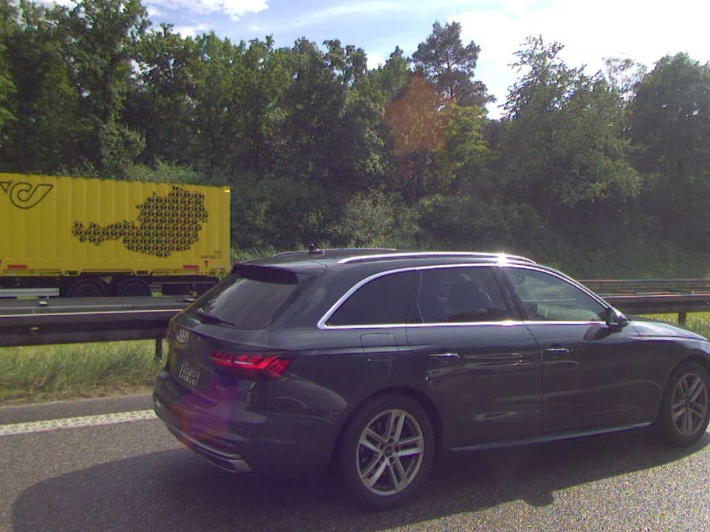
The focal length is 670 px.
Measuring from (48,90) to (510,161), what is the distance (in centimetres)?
3357

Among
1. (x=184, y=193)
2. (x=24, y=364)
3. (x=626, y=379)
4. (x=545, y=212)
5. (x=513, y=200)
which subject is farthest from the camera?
(x=545, y=212)

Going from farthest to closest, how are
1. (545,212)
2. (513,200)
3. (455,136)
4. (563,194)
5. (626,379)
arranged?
(455,136) > (545,212) > (513,200) > (563,194) > (626,379)

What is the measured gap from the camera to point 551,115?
47.6 metres

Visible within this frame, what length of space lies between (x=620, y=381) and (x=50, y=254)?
57.1ft

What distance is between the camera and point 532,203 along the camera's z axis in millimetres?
51709

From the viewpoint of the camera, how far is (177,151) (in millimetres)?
43004

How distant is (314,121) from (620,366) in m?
36.3

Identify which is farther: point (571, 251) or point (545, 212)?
point (545, 212)

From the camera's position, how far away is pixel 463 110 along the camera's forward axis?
47970 mm

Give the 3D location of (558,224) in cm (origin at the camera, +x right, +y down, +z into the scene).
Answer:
(1532, -305, 5103)

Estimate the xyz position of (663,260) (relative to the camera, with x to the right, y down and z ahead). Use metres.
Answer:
(23.37, -0.46, 51.31)

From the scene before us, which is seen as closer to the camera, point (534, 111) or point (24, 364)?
point (24, 364)

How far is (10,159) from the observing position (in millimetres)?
42267

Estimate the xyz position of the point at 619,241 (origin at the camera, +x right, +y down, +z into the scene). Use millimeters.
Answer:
(20183, -1791, 51607)

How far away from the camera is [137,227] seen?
65.9 ft

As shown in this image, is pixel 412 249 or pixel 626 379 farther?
pixel 412 249

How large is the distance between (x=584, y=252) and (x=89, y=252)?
124ft

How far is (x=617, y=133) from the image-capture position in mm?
56454

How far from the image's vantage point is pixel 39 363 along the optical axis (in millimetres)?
6673

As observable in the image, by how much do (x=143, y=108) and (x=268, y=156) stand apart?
9214 millimetres

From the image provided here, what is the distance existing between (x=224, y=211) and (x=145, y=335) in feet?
61.3

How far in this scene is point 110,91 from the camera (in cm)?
4084
